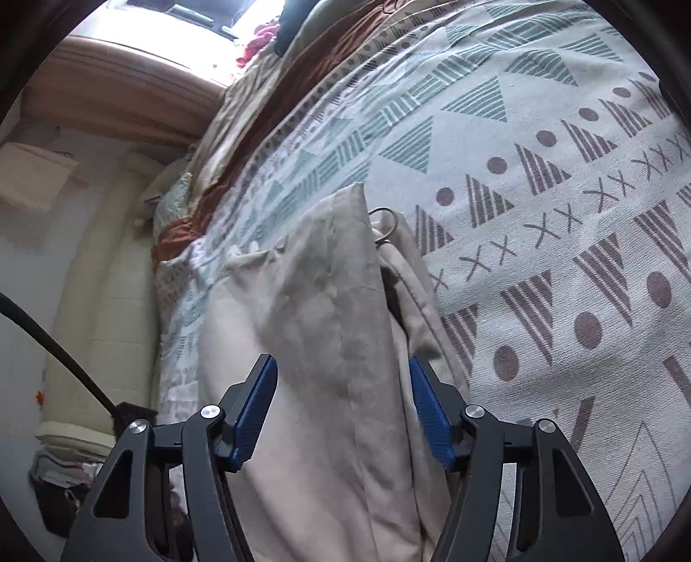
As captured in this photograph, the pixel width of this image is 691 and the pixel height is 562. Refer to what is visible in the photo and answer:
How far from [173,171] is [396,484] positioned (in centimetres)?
164.6

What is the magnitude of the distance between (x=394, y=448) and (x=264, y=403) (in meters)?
0.07

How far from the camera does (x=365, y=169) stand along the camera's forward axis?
0.880 ft

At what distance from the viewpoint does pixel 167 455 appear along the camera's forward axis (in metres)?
0.06

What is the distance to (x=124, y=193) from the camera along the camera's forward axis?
1086 mm

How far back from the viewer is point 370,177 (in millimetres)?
256

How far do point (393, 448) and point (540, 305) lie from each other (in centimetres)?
10.5

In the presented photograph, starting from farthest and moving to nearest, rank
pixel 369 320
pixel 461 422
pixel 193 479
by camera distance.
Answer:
pixel 369 320 > pixel 461 422 > pixel 193 479

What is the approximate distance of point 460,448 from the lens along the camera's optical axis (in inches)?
2.49

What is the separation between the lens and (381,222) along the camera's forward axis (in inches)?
7.02

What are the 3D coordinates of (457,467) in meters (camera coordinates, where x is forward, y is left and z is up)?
(0.060, -0.033, -0.051)

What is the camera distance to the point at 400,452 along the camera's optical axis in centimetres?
11.5

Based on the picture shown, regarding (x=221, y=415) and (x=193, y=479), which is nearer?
(x=193, y=479)

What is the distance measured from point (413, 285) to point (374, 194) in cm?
12.7

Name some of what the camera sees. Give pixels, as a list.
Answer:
- trousers [324,324]

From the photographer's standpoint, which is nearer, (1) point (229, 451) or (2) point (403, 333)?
(1) point (229, 451)

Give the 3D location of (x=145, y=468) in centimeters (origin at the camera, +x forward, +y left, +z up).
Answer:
(4.4, 5.2, -4.7)

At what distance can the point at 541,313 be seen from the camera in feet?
0.37
